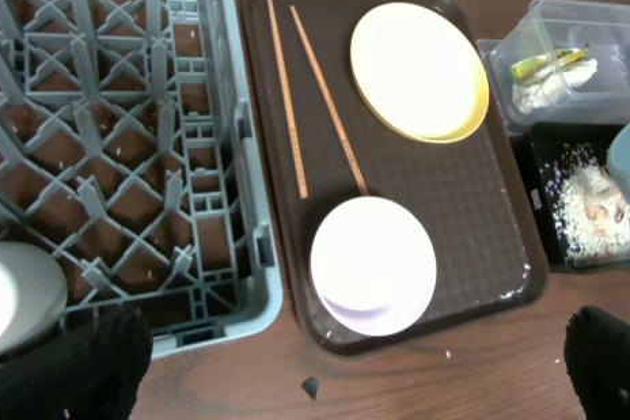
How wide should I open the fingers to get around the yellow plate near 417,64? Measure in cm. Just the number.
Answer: 18.7
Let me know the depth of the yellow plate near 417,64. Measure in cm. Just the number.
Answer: 53.9
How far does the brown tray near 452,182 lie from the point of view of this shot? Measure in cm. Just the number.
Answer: 50.6
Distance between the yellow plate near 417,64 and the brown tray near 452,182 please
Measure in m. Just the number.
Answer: 0.152
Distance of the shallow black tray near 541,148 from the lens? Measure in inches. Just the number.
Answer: 22.7
